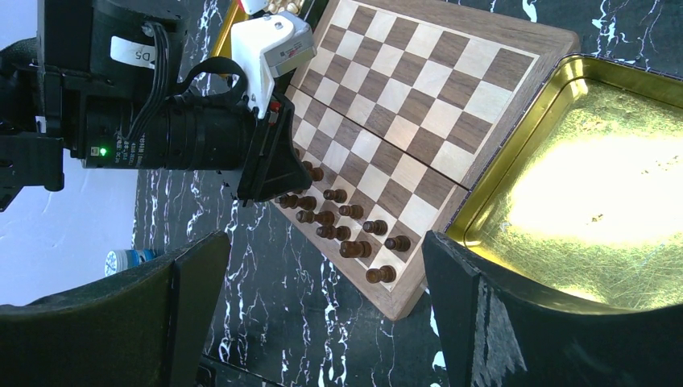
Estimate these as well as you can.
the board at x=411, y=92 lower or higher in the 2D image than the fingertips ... higher
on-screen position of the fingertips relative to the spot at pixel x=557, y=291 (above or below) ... above
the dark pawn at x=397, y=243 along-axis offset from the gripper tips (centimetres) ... 9
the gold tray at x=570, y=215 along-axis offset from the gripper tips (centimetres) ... 8
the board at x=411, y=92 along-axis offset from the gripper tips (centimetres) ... 22
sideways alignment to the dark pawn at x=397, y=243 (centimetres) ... 6 to the right
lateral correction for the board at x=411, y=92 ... right
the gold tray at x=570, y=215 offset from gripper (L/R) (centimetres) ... 19 to the right
